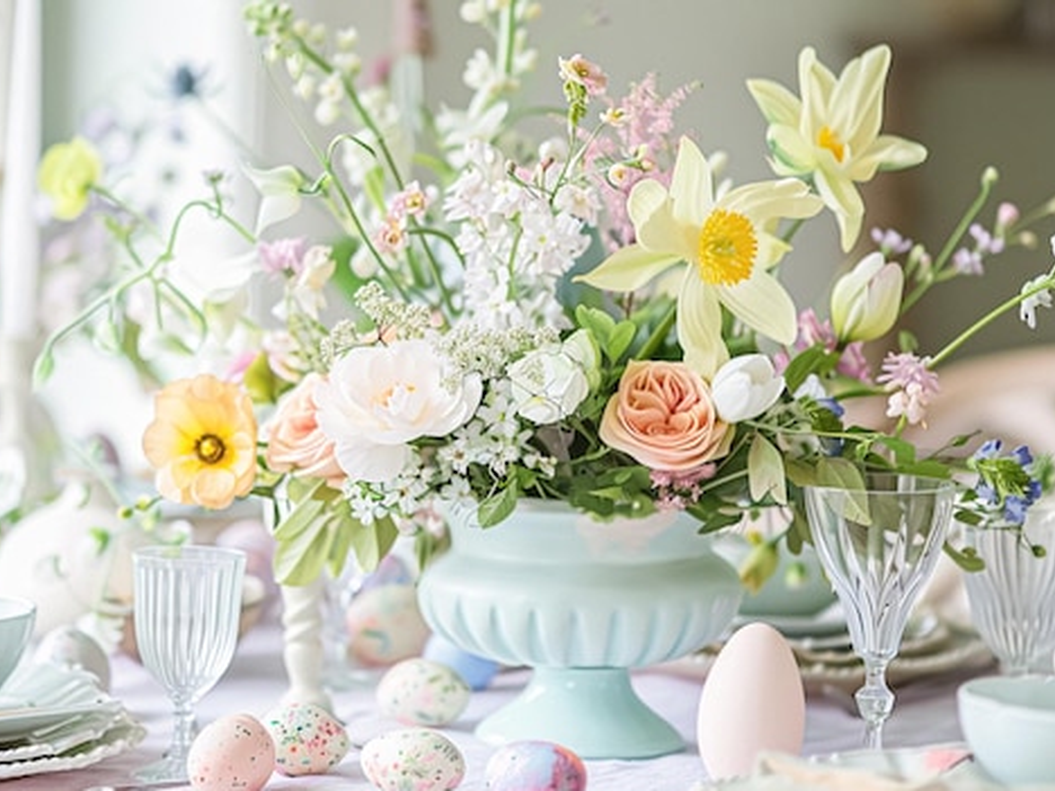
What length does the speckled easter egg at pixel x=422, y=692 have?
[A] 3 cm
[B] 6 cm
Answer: [B]
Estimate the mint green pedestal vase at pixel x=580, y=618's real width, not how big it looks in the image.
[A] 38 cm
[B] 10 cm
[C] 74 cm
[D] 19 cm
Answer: [D]
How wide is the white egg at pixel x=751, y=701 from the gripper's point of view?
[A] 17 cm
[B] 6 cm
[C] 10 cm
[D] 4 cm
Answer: [B]
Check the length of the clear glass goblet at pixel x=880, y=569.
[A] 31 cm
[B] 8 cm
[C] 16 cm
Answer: [C]
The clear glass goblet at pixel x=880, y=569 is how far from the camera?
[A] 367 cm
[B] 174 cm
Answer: [B]
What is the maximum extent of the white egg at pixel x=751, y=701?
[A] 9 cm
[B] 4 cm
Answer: [A]
